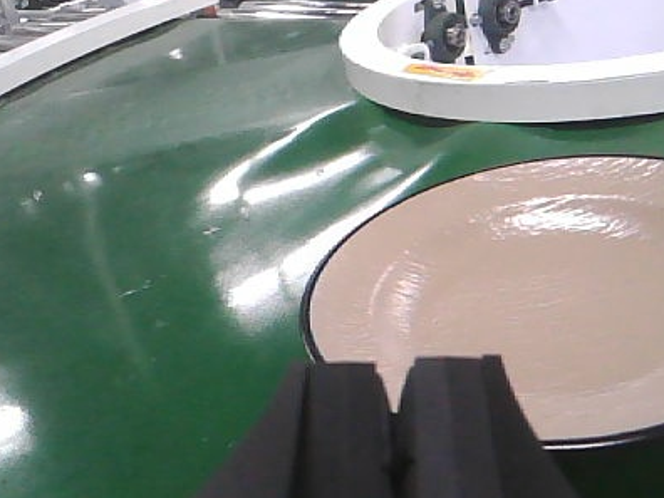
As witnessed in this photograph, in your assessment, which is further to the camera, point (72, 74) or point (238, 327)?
point (72, 74)

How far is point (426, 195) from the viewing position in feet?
1.445

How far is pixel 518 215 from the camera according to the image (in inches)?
16.65

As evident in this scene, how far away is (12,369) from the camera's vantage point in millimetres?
481

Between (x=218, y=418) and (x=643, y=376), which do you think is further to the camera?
(x=218, y=418)

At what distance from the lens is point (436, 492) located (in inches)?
3.53

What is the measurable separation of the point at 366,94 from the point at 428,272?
369 mm

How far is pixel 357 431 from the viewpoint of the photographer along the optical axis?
10.2 centimetres

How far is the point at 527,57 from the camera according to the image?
1.060m

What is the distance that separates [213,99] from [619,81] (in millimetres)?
452

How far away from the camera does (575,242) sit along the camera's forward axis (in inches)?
15.75

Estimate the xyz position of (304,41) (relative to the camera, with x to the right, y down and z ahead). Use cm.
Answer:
(-3.4, -25.7, 101.2)

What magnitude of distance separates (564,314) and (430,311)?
0.060 metres

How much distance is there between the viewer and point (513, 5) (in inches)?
39.74

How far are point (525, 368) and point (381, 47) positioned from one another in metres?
0.487

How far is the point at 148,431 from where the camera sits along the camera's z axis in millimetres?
399

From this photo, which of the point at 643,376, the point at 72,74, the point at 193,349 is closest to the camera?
the point at 643,376

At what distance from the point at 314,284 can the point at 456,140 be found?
0.884 ft

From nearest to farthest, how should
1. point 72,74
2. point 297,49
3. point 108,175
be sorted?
point 108,175 < point 297,49 < point 72,74

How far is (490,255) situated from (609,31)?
2.544 feet

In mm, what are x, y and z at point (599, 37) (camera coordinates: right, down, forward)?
(355, -281, 1067)

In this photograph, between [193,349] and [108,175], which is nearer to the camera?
[193,349]

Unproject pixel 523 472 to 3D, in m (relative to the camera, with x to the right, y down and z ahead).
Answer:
(0.021, 0.025, 0.091)
